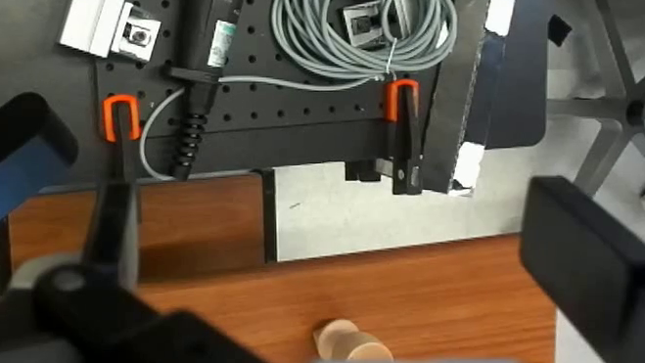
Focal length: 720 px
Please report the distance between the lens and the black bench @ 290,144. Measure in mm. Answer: 670 mm
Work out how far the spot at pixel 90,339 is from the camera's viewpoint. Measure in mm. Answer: 96 mm
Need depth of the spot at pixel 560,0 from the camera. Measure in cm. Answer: 166.4 cm
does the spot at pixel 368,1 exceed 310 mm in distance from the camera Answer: Yes
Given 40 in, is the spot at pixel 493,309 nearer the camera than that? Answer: Yes
